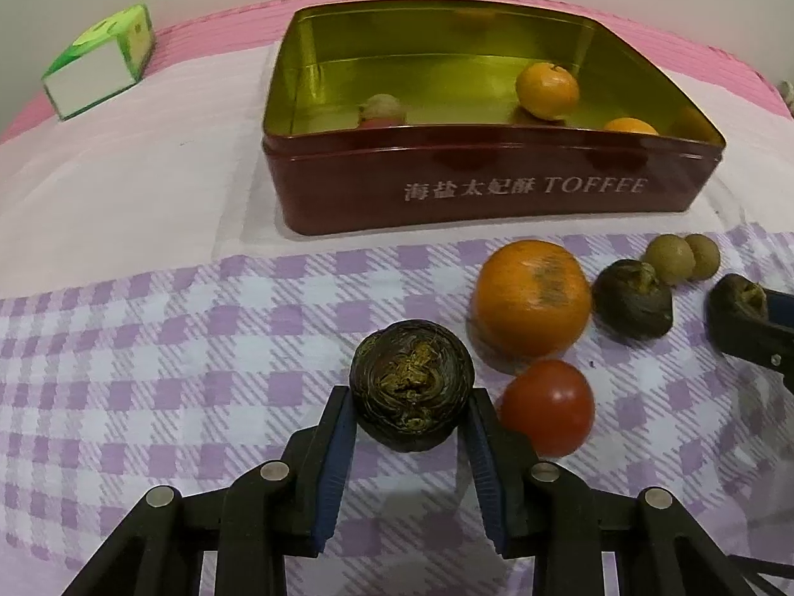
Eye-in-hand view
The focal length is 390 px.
> will need to grip the dark round fruit located at x=411, y=372, how wide is it
3.6 centimeters
> Compute the depth of the green tissue box located at x=123, y=59 in camera coordinates.
23.1 centimeters
> Tell me the distance from the camera to the dark round fruit located at x=411, y=372.
10.8 centimeters
